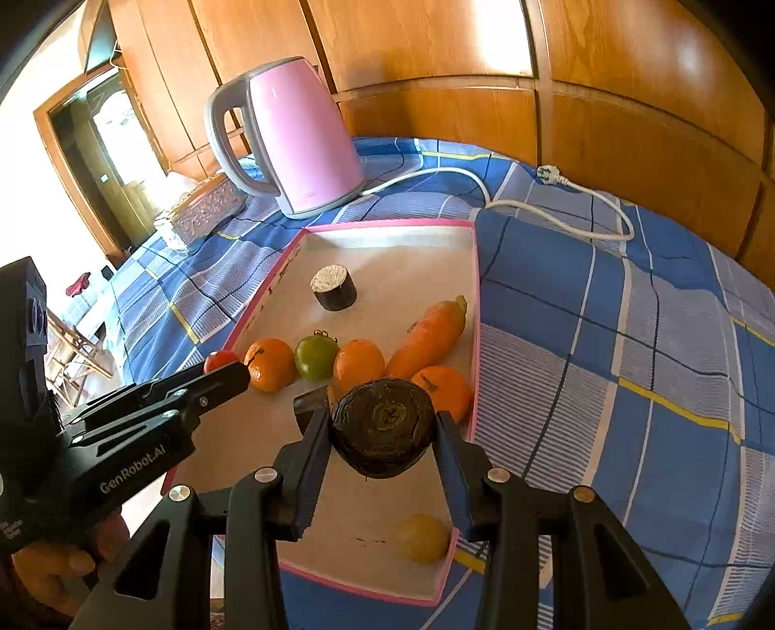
width check, the dark brown round fruit at (383, 425) vs 7cm: is it wider
Return a boolean.
false
I'd like to know the distance between the tomato at (216, 359) and the carrot at (434, 335). [centimetres]
13.9cm
Guess how far the pink kettle at (300, 141) is from the lens. [centimetres]
31.3cm
what is distance of the tomato at (216, 359) to the camera
[centimetres]
16.5cm
